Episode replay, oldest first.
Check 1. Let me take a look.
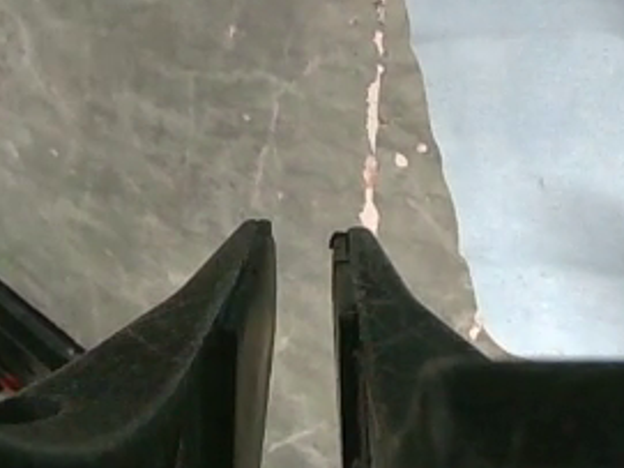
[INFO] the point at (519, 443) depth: 33 millimeters
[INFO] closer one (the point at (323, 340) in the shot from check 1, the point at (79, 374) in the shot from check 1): the point at (79, 374) in the shot from check 1
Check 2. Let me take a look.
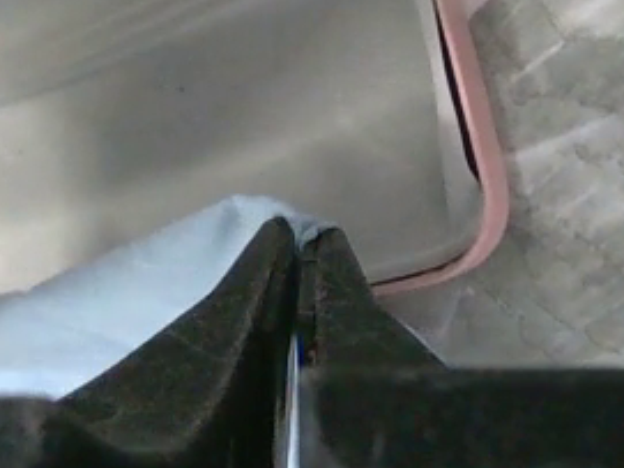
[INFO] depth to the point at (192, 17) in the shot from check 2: 203 millimeters
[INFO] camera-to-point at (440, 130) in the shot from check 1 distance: 207 millimeters
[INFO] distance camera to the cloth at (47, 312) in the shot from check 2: 187 millimeters
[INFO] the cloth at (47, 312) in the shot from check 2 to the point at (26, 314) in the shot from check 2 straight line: 5 millimeters
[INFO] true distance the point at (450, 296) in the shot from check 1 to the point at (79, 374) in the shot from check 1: 159 millimeters
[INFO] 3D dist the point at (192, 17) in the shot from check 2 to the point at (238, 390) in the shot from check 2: 138 millimeters
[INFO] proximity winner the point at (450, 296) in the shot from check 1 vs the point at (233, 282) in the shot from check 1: the point at (233, 282) in the shot from check 1
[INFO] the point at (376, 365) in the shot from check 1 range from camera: 87 millimeters
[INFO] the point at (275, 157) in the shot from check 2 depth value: 198 millimeters
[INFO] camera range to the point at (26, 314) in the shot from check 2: 189 millimeters
